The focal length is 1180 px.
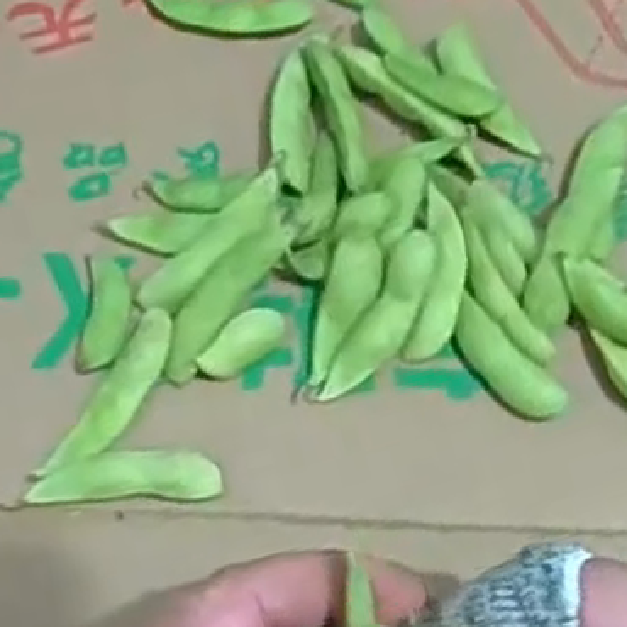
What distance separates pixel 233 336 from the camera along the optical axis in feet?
1.040

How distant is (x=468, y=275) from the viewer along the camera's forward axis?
0.325 m

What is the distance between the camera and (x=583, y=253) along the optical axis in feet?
1.079

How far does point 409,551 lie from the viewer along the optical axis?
303 millimetres

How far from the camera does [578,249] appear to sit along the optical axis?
0.327 meters

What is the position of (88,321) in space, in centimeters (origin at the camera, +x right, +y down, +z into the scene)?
(-6.1, 0.2, 31.8)

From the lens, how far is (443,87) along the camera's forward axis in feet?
1.162

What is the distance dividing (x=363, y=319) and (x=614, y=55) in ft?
0.423

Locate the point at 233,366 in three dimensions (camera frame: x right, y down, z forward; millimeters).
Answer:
(-22, 14, 315)

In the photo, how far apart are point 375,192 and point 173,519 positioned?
0.347 ft

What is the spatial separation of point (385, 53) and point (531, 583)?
0.607 ft

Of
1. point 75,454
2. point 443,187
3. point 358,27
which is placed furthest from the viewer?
point 358,27

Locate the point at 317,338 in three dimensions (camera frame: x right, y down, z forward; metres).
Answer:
(0.001, 0.007, 0.321)

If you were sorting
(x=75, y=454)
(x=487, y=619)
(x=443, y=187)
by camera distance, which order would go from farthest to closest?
(x=443, y=187) → (x=75, y=454) → (x=487, y=619)

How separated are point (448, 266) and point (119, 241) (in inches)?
3.60

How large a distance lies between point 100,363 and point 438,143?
4.55 inches

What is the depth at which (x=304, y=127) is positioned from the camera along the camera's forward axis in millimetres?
353

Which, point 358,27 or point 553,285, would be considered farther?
point 358,27

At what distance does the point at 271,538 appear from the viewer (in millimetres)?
304

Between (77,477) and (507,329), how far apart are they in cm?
12.0

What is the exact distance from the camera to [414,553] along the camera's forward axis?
0.302 metres

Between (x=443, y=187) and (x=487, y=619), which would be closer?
(x=487, y=619)

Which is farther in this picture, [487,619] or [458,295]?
[458,295]
